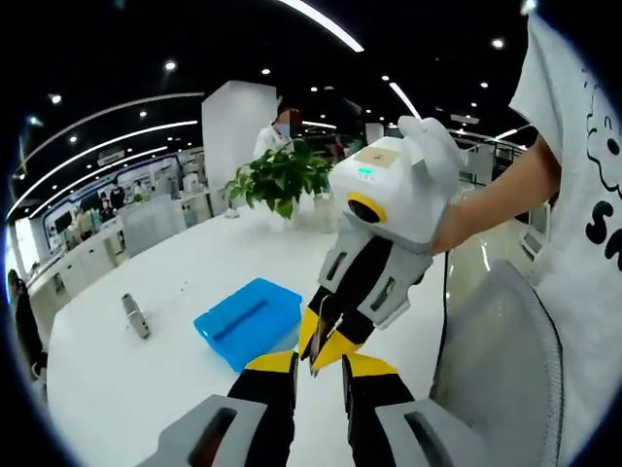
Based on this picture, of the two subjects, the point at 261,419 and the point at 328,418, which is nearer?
the point at 261,419

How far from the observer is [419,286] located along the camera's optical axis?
422 millimetres

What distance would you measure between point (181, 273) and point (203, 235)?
1.021ft

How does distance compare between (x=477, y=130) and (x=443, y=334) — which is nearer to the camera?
(x=443, y=334)

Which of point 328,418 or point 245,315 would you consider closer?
point 328,418

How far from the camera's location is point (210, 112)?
8.344 feet

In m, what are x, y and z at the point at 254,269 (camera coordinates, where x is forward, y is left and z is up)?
(0.532, 0.182, -0.050)

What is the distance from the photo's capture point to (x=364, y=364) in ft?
0.287

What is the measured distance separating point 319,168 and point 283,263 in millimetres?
393

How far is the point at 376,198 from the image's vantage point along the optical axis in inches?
4.25

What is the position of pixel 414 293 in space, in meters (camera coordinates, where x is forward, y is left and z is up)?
(0.405, -0.200, -0.091)

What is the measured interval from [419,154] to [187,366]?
16.33 inches

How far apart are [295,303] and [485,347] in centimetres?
30.8

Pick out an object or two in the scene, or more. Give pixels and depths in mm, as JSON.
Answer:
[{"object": "blue container", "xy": [248, 319], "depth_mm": 364}]

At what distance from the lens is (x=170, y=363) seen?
0.255 m

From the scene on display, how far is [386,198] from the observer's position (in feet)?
0.345

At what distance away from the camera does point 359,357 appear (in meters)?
0.095

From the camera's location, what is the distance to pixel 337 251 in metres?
0.175
